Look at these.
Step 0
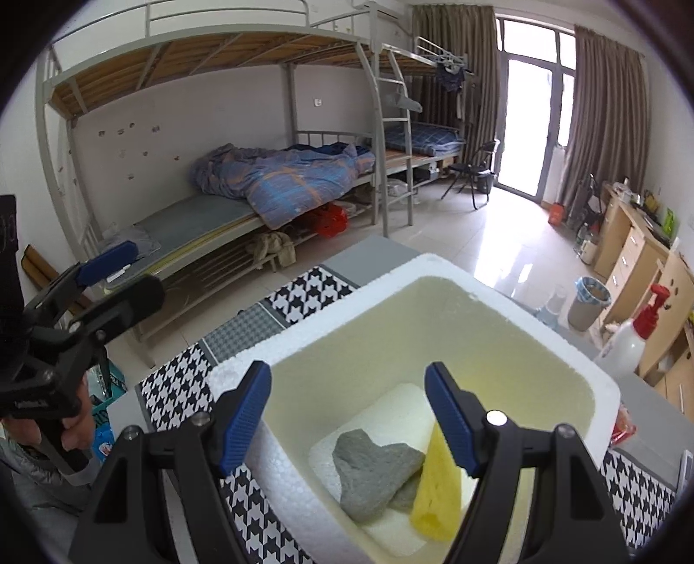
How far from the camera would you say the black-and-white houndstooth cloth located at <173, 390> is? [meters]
0.272 metres
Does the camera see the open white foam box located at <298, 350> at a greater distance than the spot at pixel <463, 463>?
yes
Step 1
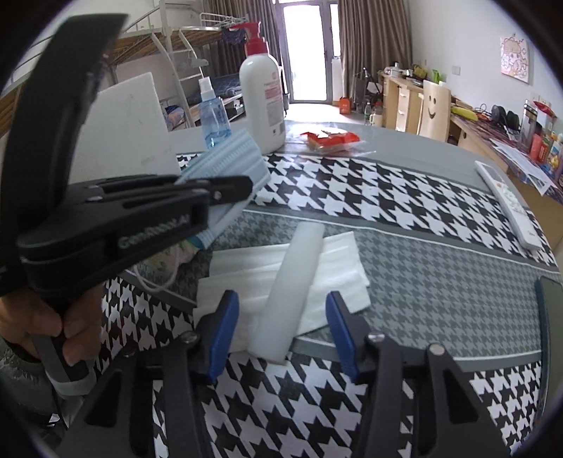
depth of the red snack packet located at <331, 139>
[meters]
0.256 metres
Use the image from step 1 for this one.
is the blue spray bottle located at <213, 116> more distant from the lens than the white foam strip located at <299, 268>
yes
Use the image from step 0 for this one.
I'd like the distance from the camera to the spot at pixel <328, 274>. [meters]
0.442 metres
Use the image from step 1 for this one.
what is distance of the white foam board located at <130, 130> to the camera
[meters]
0.155 metres
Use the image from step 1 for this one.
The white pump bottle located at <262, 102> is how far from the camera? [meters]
0.234 metres
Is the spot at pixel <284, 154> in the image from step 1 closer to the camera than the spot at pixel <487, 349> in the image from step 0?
no
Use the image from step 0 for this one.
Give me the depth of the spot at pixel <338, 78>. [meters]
2.141 metres
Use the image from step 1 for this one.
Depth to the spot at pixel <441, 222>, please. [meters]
0.173 metres
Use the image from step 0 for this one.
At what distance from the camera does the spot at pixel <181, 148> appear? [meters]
1.483 metres
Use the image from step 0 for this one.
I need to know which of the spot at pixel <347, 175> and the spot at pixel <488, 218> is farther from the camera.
the spot at pixel <488, 218>
